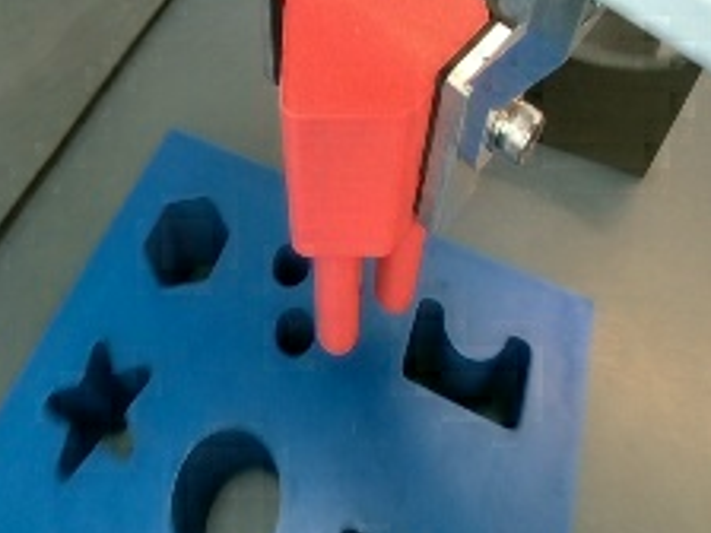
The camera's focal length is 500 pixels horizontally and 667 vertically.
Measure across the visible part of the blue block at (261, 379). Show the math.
True span ≈ 24.6 cm
Edge pixels: (20, 379), (585, 379)
Span in pixels = 585 - 20 = 565 px
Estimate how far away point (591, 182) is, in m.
0.313
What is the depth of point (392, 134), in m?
0.113
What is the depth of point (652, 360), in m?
0.260
